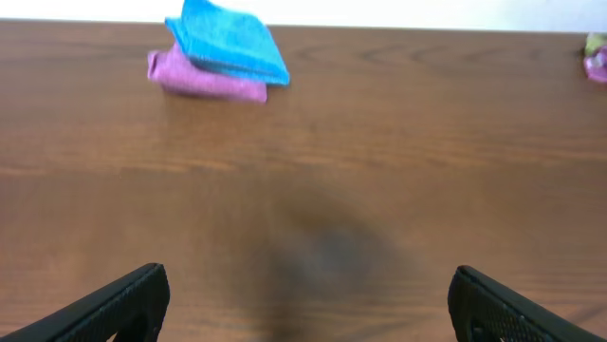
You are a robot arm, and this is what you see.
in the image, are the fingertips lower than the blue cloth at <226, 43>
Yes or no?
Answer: yes
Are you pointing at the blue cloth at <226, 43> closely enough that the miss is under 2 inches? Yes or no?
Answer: no
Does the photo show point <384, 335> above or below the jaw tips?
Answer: below
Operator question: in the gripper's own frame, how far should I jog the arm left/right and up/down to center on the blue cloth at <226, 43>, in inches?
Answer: 4.4 to the left; 1.8 up
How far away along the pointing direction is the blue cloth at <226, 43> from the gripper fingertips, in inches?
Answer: 15.3
